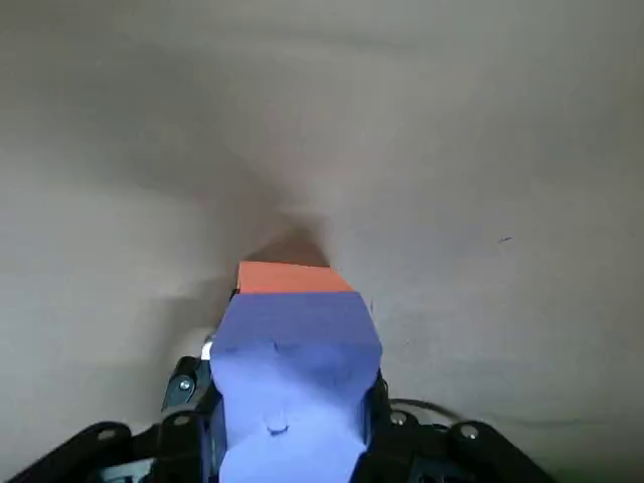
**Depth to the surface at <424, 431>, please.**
11.1 centimeters

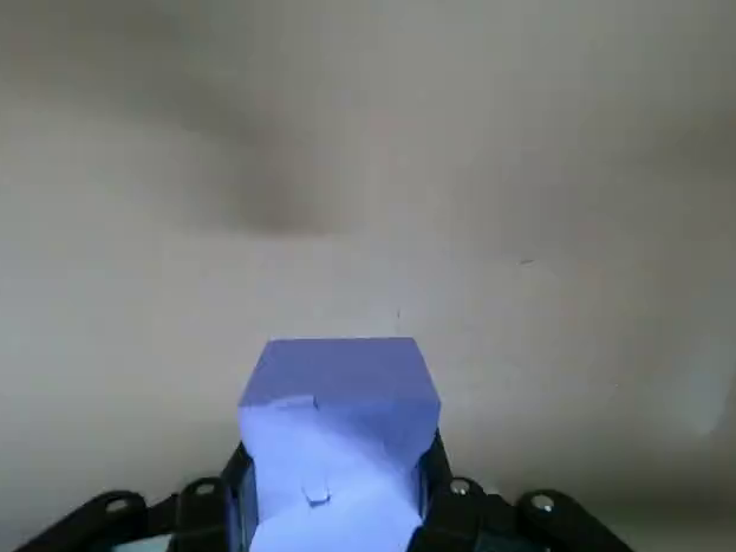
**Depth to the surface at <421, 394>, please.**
13.4 centimeters

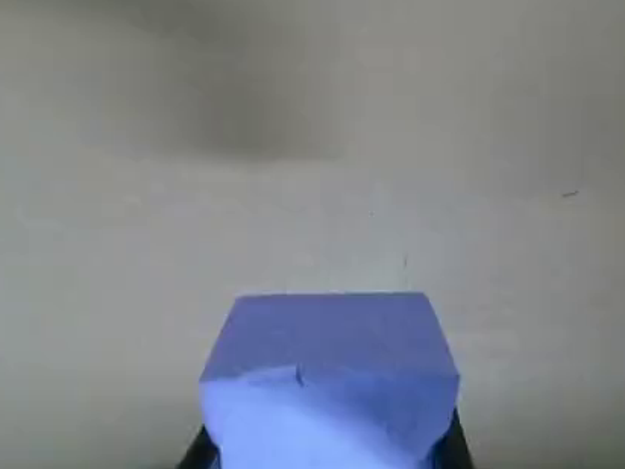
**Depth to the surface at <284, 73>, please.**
30.0 centimeters

